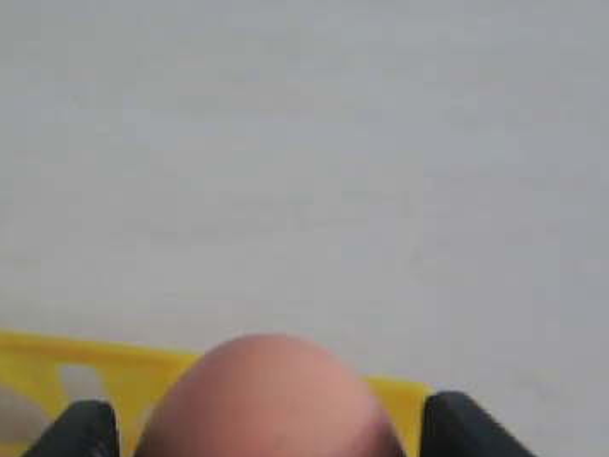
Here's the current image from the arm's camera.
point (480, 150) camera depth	0.228m
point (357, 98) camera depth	0.239m
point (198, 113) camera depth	0.239m
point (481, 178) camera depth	0.223m
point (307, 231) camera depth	0.218m
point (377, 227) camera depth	0.217m
